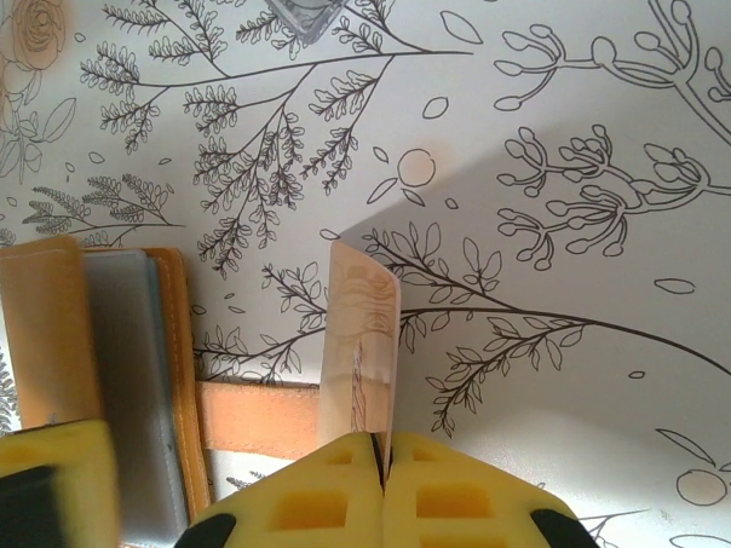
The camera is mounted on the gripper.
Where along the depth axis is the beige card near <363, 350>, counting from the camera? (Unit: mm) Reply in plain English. Along the camera's viewing axis, the beige card near <363, 350> is 113 mm out.
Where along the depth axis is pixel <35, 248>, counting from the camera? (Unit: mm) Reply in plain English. Along the camera's viewing axis, pixel <35, 248> is 125 mm out.
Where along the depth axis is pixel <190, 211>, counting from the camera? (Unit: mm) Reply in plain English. Along the camera's viewing axis, pixel <190, 211> is 138 mm out.
